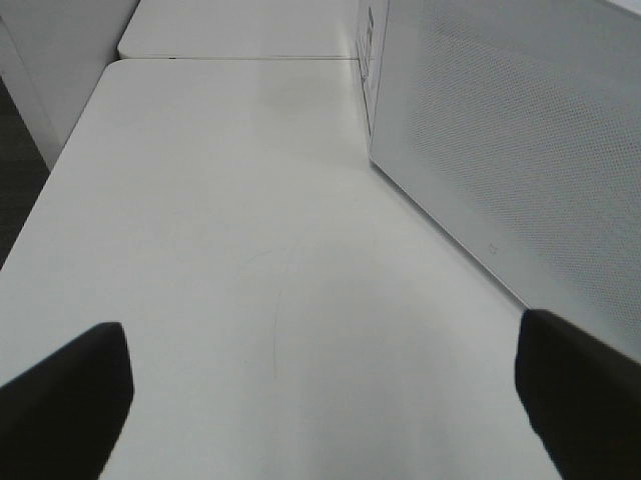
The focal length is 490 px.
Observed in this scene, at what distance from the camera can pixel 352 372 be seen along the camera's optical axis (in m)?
0.38

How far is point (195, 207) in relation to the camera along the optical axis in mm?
500

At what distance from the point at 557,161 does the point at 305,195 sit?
254mm

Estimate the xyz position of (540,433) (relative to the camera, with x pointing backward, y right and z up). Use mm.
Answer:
(-112, 50, -48)

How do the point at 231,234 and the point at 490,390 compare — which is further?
the point at 231,234

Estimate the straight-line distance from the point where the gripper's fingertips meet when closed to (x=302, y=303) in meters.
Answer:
0.31

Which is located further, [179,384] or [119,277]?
[119,277]

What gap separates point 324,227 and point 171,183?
172 mm

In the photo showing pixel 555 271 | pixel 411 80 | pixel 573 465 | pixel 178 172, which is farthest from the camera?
pixel 178 172

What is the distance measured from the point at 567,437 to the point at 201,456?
29.5cm

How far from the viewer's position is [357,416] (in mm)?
358

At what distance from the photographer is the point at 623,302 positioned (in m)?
0.32

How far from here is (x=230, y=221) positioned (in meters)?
0.49

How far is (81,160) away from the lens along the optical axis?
54.6 cm

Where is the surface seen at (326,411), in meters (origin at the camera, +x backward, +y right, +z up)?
(-0.360, 0.005, -0.140)

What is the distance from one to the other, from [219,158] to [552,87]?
0.35 metres

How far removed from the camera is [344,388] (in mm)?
372

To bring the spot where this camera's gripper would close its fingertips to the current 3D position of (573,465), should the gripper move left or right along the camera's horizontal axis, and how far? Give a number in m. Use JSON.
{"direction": "right", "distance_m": 0.051}

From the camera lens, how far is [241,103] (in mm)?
625

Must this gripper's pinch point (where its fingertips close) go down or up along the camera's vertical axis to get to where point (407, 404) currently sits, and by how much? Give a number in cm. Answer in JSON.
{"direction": "down", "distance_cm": 10.5}

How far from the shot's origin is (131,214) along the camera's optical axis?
1.615ft

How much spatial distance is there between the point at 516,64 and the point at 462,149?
90 millimetres

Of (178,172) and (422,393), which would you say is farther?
(178,172)

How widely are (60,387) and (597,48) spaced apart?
0.980ft

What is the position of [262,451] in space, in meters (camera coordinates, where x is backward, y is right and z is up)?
(-0.341, -0.038, -0.160)

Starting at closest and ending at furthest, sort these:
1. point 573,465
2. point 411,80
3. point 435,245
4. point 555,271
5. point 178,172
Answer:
point 573,465 < point 555,271 < point 411,80 < point 435,245 < point 178,172

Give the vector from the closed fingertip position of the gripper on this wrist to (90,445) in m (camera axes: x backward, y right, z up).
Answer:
(0.019, -0.046, -0.015)
